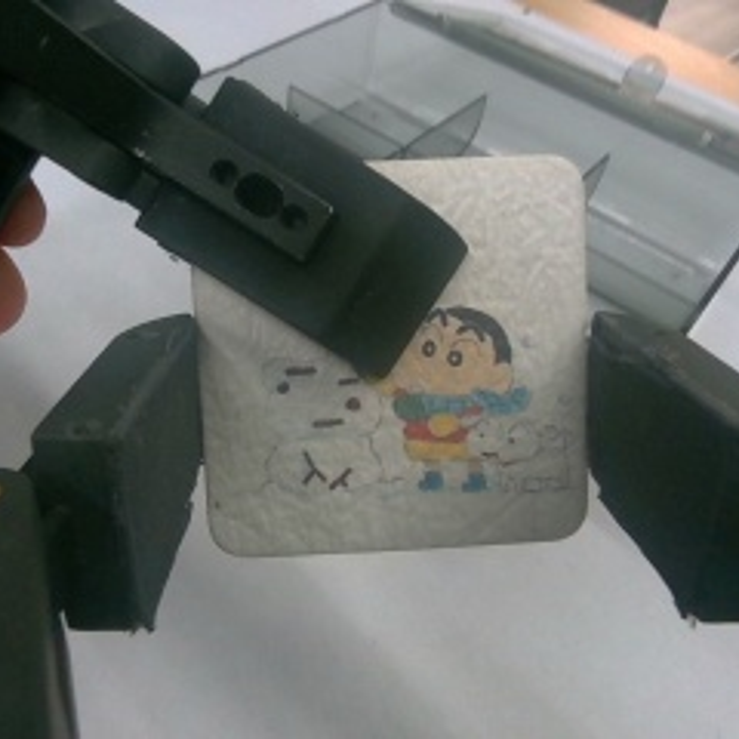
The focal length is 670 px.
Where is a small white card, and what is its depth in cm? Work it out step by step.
Location: (429, 457)
Opposite edges: (201, 363), (582, 347)
Size in the image = √((582 - 201)² + (363 - 347)²) = 381 px
Physical size ≈ 5.2 cm
Distance = focal length · physical size / size in the image = 670 · 5.2 / 381 = 9.1 cm
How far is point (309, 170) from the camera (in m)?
0.088
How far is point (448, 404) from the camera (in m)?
0.088
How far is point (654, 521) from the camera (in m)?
0.078
